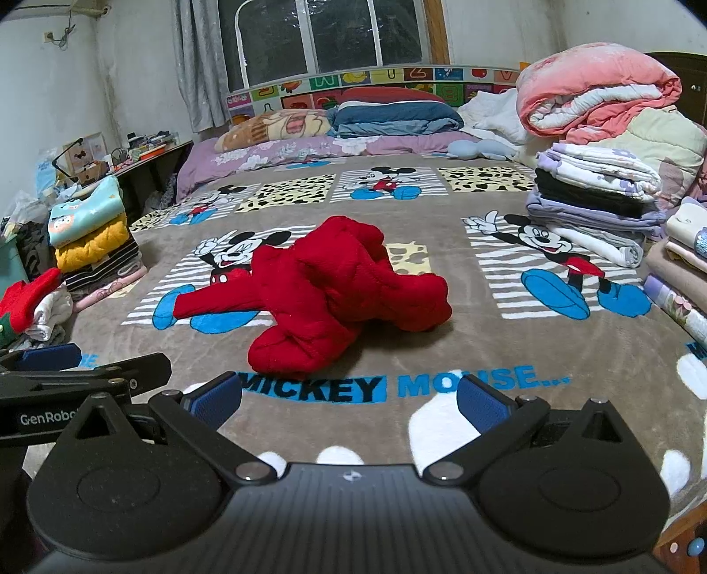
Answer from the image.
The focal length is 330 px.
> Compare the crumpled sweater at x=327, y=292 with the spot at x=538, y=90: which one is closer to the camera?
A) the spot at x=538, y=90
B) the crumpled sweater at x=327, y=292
B
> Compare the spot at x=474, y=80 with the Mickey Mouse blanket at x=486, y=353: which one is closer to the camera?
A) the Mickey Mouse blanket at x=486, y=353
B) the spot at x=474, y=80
A
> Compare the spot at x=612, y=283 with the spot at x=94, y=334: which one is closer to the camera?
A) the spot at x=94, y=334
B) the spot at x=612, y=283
B
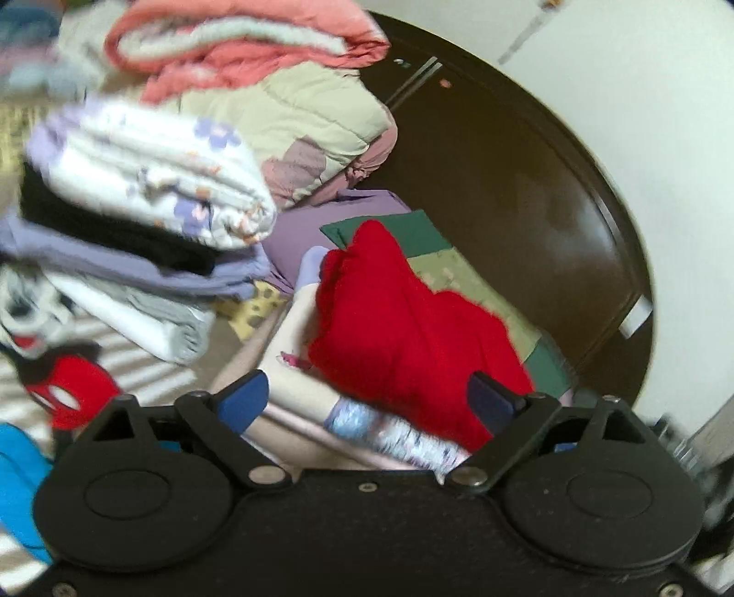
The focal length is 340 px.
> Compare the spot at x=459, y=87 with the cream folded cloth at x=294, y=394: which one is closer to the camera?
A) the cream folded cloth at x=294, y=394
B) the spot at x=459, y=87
A
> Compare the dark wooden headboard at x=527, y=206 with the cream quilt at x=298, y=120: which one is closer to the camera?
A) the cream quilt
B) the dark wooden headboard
A
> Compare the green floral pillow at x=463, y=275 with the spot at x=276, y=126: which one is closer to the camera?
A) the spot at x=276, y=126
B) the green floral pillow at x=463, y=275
A
